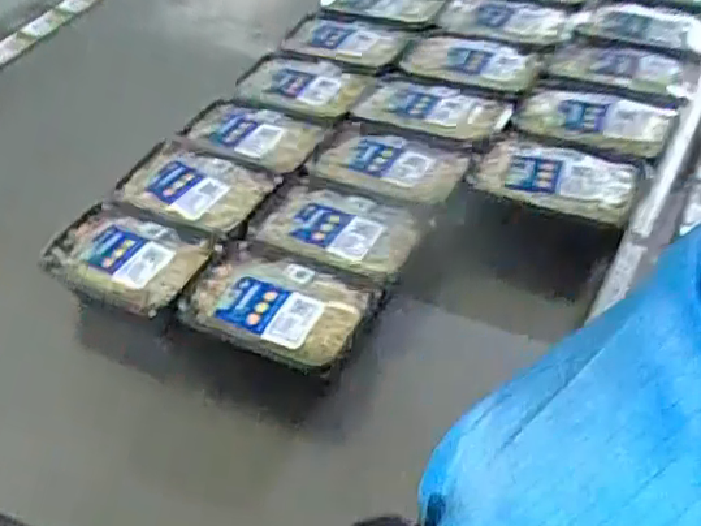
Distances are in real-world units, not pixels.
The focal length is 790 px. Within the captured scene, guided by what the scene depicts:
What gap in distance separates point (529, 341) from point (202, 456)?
41.0 centimetres

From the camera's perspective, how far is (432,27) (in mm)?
1118

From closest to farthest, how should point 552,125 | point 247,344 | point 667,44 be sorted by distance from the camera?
point 247,344
point 552,125
point 667,44

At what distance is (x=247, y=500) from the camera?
974mm

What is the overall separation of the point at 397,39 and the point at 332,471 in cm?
59.1

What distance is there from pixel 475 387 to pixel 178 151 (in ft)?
1.499

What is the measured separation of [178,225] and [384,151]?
26.0 centimetres

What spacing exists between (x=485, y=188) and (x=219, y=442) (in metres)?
0.431

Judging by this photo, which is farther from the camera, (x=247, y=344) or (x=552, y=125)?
(x=552, y=125)

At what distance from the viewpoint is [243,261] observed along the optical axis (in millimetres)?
845

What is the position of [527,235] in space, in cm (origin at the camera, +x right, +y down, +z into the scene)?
(18.9, -3.0, 85.9)

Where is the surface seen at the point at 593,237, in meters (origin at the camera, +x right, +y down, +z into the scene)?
(0.262, -0.027, 0.867)

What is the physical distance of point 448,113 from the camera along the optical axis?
0.997 metres

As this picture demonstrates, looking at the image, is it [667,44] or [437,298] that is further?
[667,44]

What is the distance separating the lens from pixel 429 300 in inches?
33.43

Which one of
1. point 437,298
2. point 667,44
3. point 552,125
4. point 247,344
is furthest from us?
point 667,44

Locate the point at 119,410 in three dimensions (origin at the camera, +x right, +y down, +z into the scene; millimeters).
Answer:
(-274, 175, 931)

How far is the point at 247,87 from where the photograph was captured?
109.6 centimetres

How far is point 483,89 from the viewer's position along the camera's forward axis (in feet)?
3.336

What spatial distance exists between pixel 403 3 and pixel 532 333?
0.565m

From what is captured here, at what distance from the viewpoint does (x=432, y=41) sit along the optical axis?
1.106 meters

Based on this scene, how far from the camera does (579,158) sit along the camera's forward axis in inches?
36.27

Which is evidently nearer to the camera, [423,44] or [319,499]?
[319,499]
